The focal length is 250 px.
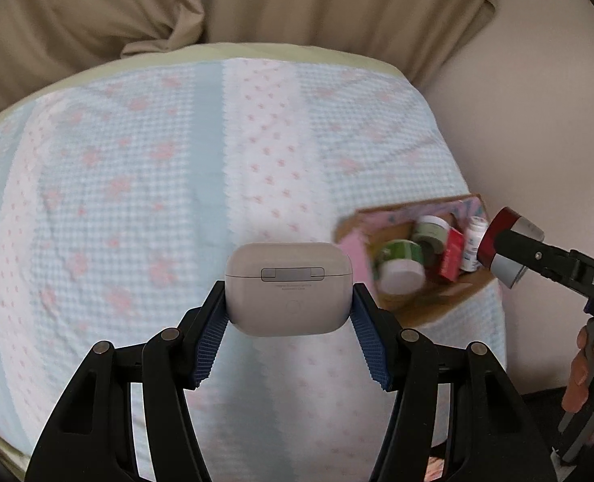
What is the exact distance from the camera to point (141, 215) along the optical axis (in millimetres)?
351

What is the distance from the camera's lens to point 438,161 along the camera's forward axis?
50.8cm

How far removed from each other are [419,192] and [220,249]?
399 millimetres

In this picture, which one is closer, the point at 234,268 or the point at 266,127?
the point at 234,268

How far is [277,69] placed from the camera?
521 mm

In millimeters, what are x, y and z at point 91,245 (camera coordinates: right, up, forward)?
(-345, -12, 313)

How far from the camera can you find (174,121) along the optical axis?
419 millimetres

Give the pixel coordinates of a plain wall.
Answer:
(533,98)

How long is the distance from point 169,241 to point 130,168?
6.85 inches

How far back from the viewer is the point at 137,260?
1.076 feet

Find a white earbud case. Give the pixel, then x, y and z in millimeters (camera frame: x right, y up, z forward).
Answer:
(289, 286), at (-3, -17, 95)

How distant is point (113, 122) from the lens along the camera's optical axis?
390mm

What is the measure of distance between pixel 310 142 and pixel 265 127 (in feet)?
0.309

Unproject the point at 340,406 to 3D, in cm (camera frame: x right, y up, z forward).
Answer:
(6.7, -24.9, 30.9)

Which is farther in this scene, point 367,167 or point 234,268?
point 367,167

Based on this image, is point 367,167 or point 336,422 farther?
point 367,167

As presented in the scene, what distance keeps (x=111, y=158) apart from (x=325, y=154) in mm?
425

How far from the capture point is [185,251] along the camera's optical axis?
35.1 cm

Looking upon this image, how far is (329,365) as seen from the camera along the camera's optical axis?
332 millimetres
